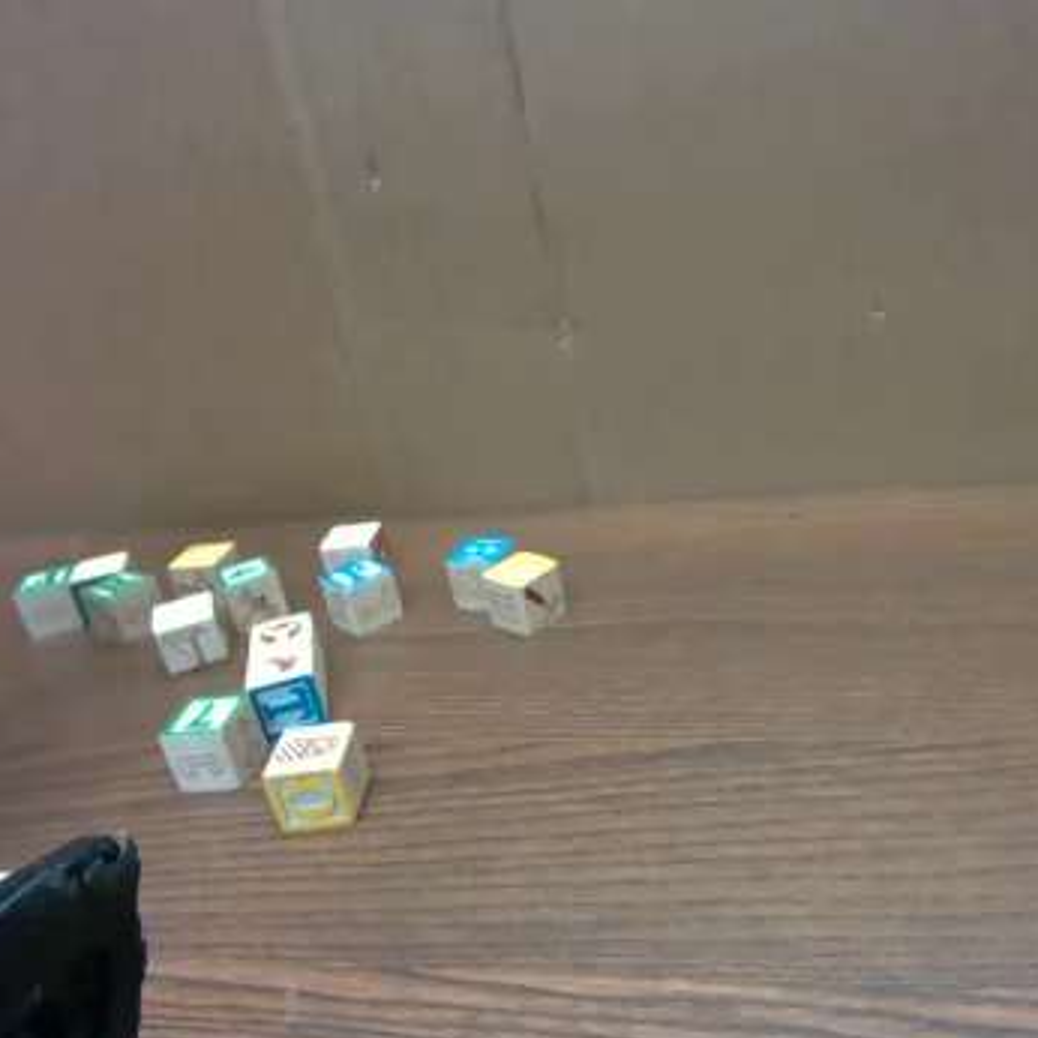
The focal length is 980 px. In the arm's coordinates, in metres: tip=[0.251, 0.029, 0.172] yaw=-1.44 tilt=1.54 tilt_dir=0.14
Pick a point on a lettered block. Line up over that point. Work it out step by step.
Lettered block: pixel (286, 679)
Where the gripper would land: below the picture
Gap right in the picture ≈ -0.192 m
Gap up in the picture ≈ 0.296 m
Picture right, in the arm's axes = (cos(yaw), sin(yaw)) = (cos(-1.44), sin(-1.44)) = (0.130, -0.991)
Picture up, in the arm's axes = (-sin(yaw), cos(yaw)) = (0.991, 0.130)
Move = gap right × picture right + gap up × picture up = -0.192 × (0.130, -0.991) + 0.296 × (0.991, 0.130) = (0.268, 0.229) m
New position = tip + move = (0.251, 0.029) + (0.268, 0.229) = (0.519, 0.258) m
Length of the move = √(0.268² + 0.229²) = 0.353 m
Lined up before the move (within 0.02 m)? 0.353 ≥ 0.02, so no
